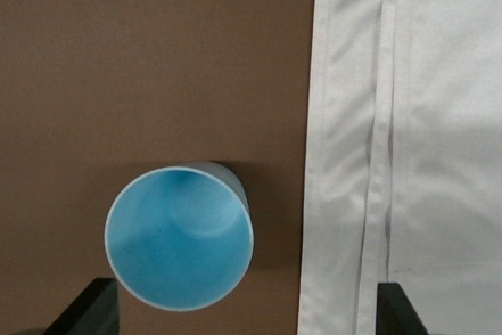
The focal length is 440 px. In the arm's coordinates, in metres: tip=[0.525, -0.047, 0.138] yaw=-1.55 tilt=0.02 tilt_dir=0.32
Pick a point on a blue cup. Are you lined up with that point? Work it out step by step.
Blue cup: at (179, 237)
Going straight down, the gripper lands at: (262, 210)
Error right in the image ≈ -0.056 m
Error up in the image ≈ -0.015 m
Image right, in the arm's axes = (cos(yaw), sin(yaw)) = (cos(-1.55), sin(-1.55)) = (0.021, -1.000)
Image up, in the arm's axes = (-sin(yaw), cos(yaw)) = (1.000, 0.021)
Move = error right × image right + error up × image up = -0.056 × (0.021, -1.000) + (-0.015) × (1.000, 0.021) = (-0.016, 0.056) m
Target = tip + move = (0.525, -0.047) + (-0.016, 0.056) = (0.509, 0.009) m
Length of the move = √((-0.016)² + 0.056²) = 0.058 m
Lined up (within 0.02 m)? 0.058 ≥ 0.02, so no
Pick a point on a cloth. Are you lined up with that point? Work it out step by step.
Cloth: at (470, 169)
Going straight down, the gripper lands at: (262, 210)
Error right in the image ≈ 0.143 m
Error up in the image ≈ 0.027 m
Image right, in the arm's axes = (cos(yaw), sin(yaw)) = (cos(-1.55), sin(-1.55)) = (0.021, -1.000)
Image up, in the arm's axes = (-sin(yaw), cos(yaw)) = (1.000, 0.021)
Move = error right × image right + error up × image up = 0.143 × (0.021, -1.000) + 0.027 × (1.000, 0.021) = (0.030, -0.142) m
Target = tip + move = (0.525, -0.047) + (0.030, -0.142) = (0.555, -0.189) m
Length of the move = √(0.030² + (-0.142)²) = 0.145 m
Lined up (within 0.02 m)? 0.145 ≥ 0.02, so no
